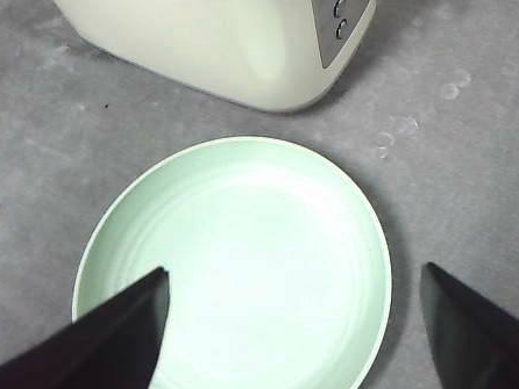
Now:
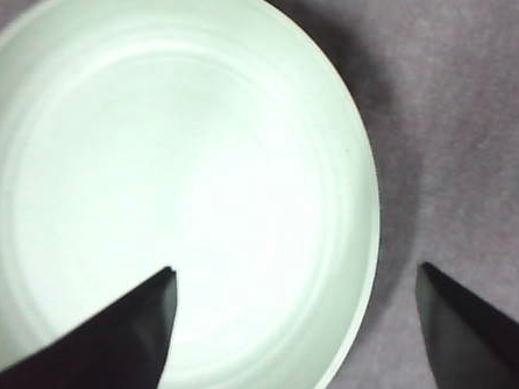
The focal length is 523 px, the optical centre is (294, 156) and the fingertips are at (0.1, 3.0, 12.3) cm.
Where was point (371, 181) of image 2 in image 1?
[385, 267]
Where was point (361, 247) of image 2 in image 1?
[378, 307]
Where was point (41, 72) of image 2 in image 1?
[172, 191]
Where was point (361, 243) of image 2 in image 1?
[378, 306]
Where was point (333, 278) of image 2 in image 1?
[357, 331]
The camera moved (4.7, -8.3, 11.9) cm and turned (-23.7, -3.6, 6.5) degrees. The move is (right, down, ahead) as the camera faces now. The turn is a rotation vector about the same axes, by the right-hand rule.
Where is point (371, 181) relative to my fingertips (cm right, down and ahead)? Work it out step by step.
Same point in image 1: (385, 267)
Lens distortion: small
With the camera's turn undone = (385, 267) rotated by (23.7, 3.6, -6.5) degrees = (420, 35)
Parallax in y = 35 − 181 = -146 px
Pixels from centre = 35 − 156 = -121 px
Depth = (focal length × move down − pixels from centre × move ahead) / parallax = (523 × (-8.3) − (-121) × 11.9) / (-146) = (-4340.9 − (-1439.9)) / (-146) = -2901 / (-146) = 19.9 cm
Right of the camera = (x − centre x) × depth / focal length = (371 − 294) × 19.9 / 523 = 2.9 cm
Down from the camera = (y − centre y) × depth / focal length = (181 − 156) × 19.9 / 523 = 1.0 cm
From the fingertips = (right, down, depth) − fingertips = (2.9, 1.0, 19.9) − (0.1, 3.0, 12.3) = (2.8, -2.0, 7.6) cm
Is that point where the fingertips would close? no
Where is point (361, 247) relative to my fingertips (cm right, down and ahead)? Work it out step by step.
Same point in image 1: (378, 307)
Lens distortion: small
With the camera's turn undone = (378, 307) rotated by (23.7, 3.6, -6.5) degrees = (414, 75)
Parallax in y = 75 − 247 = -172 px
Pixels from centre = 75 − 156 = -81 px
Depth = (focal length × move down − pixels from centre × move ahead) / parallax = (523 × (-8.3) − (-81) × 11.9) / (-172) = (-4340.9 − (-963.9)) / (-172) = -3377 / (-172) = 19.6 cm
Right of the camera = (x − centre x) × depth / focal length = (361 − 294) × 19.6 / 523 = 2.5 cm
Down from the camera = (y − centre y) × depth / focal length = (247 − 156) × 19.6 / 523 = 3.4 cm
From the fingertips = (right, down, depth) − fingertips = (2.5, 3.4, 19.6) − (0.1, 3.0, 12.3) = (2.4, 0.4, 7.3) cm
Is that point where the fingertips would close? no
